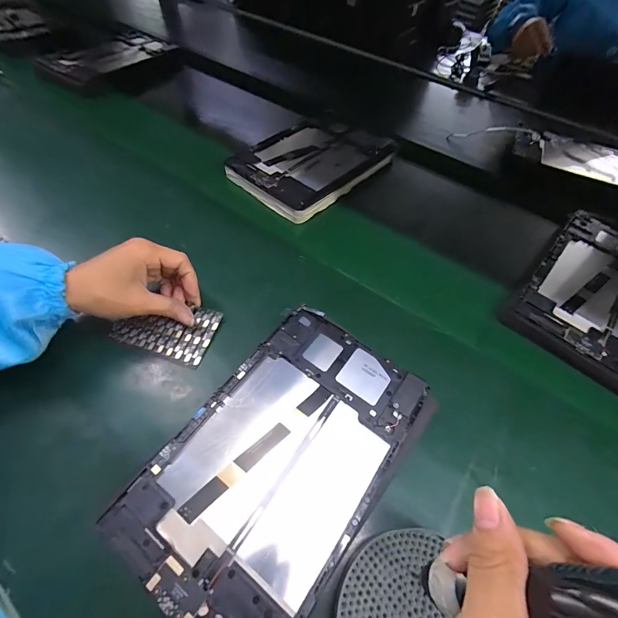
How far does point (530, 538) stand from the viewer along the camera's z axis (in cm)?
15.7

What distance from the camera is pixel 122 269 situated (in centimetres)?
29.2

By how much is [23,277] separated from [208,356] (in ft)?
0.531

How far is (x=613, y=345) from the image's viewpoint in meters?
0.345

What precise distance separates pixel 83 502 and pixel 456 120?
98.0cm

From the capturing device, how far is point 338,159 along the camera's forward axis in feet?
1.682

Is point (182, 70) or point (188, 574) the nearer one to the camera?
point (188, 574)

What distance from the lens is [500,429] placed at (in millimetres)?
301

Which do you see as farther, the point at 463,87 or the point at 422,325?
the point at 463,87

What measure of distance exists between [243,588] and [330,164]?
1.641 feet

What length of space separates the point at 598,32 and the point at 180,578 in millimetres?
1418

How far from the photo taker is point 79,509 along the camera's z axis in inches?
10.25

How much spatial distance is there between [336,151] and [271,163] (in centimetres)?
11.0

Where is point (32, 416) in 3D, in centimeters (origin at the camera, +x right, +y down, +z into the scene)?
(-24.6, 9.6, 29.7)

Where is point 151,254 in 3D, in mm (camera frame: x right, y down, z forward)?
(-142, -49, 298)

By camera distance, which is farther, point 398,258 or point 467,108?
point 467,108

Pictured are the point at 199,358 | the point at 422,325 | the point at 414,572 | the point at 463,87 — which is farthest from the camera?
the point at 463,87

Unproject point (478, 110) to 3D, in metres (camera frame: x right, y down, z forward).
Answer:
(0.402, -0.468, 0.786)

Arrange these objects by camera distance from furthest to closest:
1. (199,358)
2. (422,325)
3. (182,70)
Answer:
1. (182,70)
2. (422,325)
3. (199,358)

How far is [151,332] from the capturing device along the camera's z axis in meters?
0.339

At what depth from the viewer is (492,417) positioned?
1.009 feet

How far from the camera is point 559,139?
23.09 inches

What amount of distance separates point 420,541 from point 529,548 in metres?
0.119
